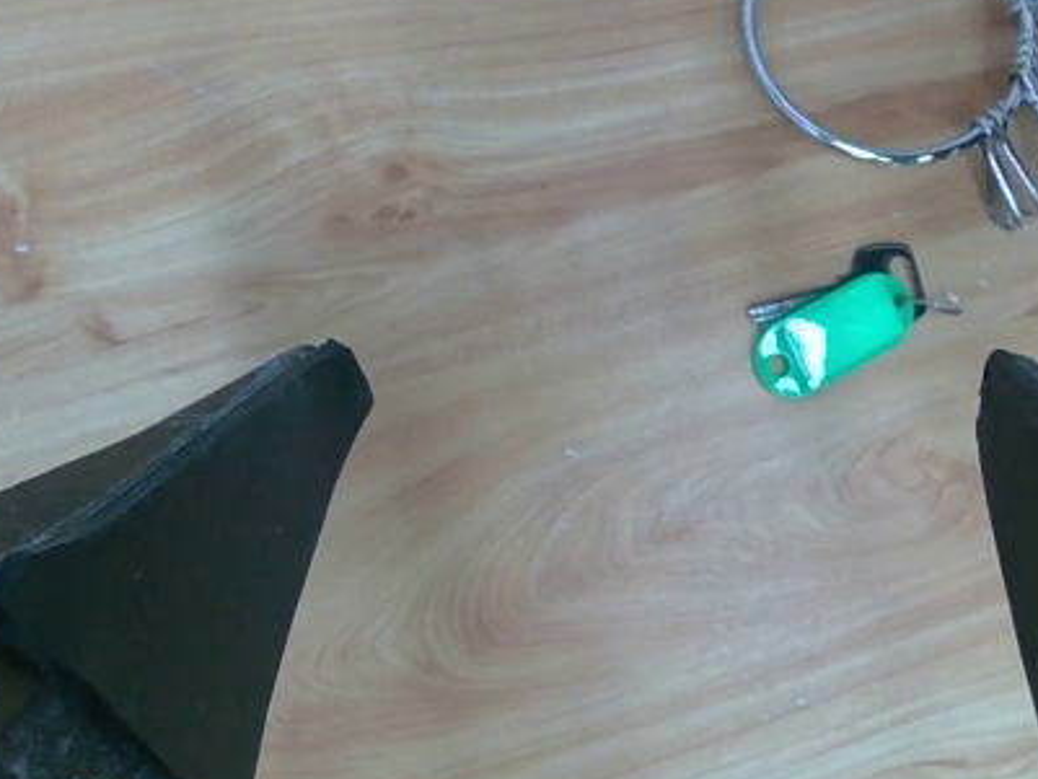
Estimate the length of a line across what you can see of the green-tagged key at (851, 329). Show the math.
Real size ≈ 2.3 cm
Endpoints: (830, 288), (869, 362)
Apparent size = √((869 − 830)² + (362 − 288)²) = 84 px
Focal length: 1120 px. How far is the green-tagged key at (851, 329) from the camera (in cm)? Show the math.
Depth = focal length × real size ÷ apparent size = 1120 × 2.3 ÷ 84 = 30.7 cm
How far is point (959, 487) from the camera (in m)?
0.32
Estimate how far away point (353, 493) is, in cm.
27.2
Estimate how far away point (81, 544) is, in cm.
8.3
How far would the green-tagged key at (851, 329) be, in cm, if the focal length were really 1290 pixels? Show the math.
Depth = focal length × real size ÷ apparent size = 1290 × 2.3 ÷ 84 = 35.3 cm
